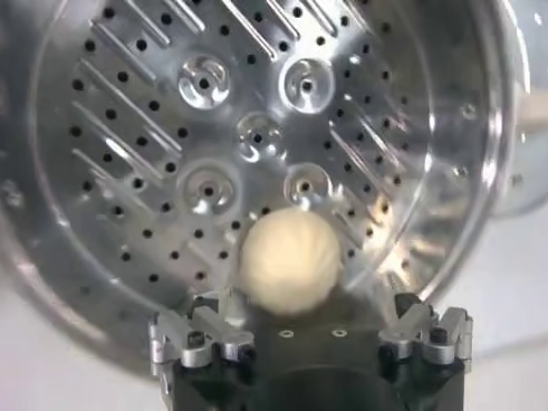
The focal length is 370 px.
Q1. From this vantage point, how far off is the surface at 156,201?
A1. 10.4 inches

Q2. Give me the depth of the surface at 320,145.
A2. 11.1 inches

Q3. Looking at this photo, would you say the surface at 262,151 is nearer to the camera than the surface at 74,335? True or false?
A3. false

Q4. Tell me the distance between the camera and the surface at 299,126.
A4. 10.8 inches

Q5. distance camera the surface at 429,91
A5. 11.4 inches

